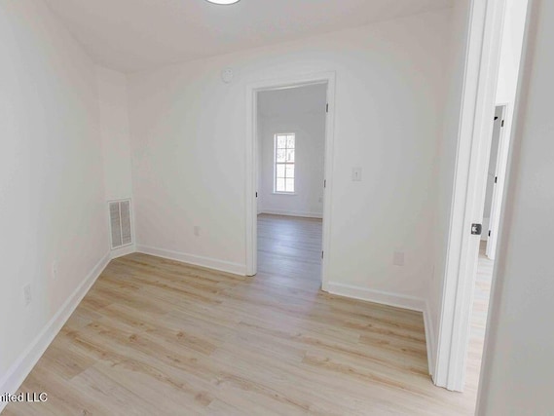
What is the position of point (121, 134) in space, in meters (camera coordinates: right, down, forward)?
(-2.05, -0.96, 3.71)

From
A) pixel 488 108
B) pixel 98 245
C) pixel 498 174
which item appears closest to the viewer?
pixel 488 108

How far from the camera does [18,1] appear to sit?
1813mm

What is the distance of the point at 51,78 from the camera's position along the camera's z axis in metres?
2.27

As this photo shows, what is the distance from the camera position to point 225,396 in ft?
5.22

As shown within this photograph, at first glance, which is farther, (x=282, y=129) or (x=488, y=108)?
(x=282, y=129)

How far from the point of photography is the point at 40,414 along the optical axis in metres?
1.45

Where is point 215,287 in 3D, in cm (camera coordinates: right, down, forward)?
(-64, 83, 295)

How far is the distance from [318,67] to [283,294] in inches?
86.3

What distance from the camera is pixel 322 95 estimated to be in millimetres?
6314

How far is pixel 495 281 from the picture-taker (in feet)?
2.56

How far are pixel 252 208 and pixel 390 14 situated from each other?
2.14 metres

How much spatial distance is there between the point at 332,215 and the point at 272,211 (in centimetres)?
469

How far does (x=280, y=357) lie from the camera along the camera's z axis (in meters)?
1.92

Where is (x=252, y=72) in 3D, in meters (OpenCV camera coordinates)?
(-0.25, -1.40, 2.95)

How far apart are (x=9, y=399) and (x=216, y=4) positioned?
9.18 ft

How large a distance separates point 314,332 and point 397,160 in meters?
1.59

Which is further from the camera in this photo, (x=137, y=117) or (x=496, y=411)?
(x=137, y=117)

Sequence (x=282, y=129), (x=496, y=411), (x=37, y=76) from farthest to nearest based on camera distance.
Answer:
(x=282, y=129) → (x=37, y=76) → (x=496, y=411)

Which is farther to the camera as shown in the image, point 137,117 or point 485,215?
point 485,215

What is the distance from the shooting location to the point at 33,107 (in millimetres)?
1986

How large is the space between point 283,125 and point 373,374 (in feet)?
19.9

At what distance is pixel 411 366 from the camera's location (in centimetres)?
185
